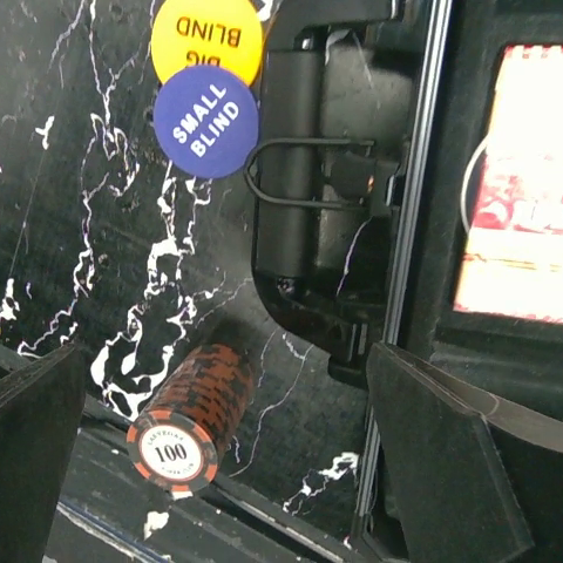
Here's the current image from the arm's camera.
* **TCP approach distance the yellow button (mm):** 132
